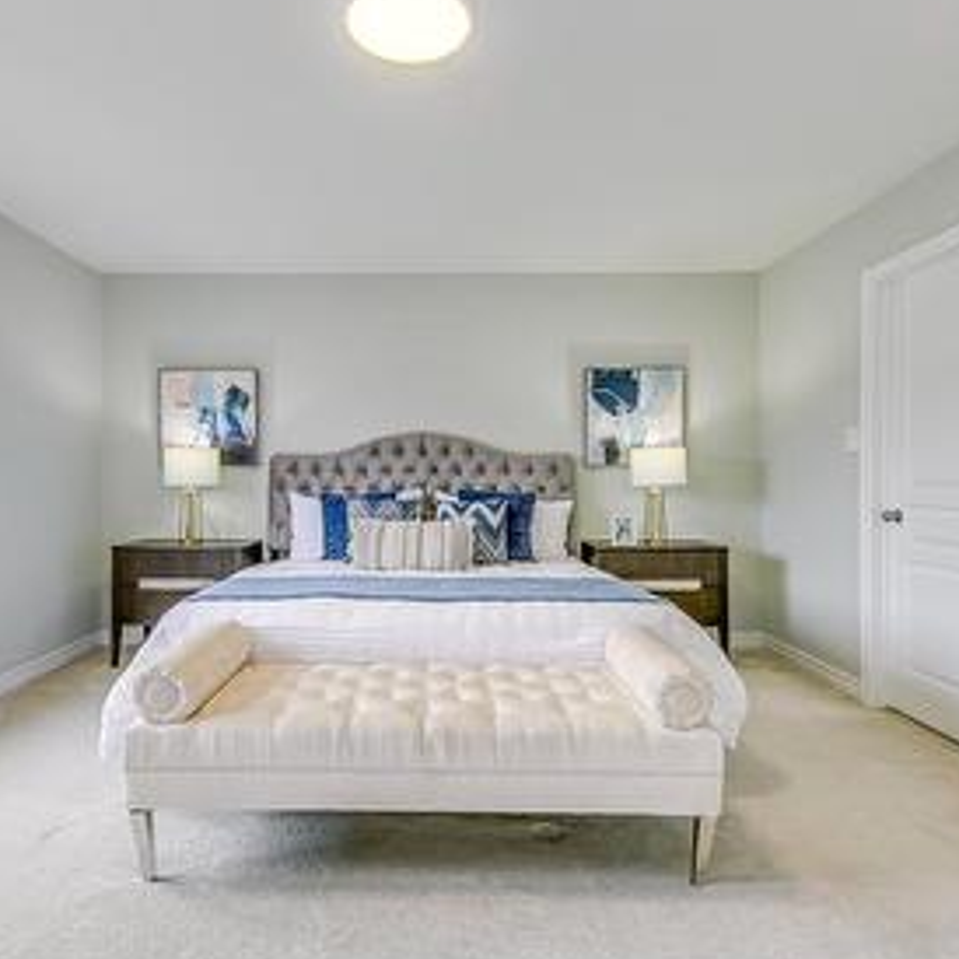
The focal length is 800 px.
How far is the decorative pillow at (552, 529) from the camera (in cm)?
473.8
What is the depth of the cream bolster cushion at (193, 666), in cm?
224.0
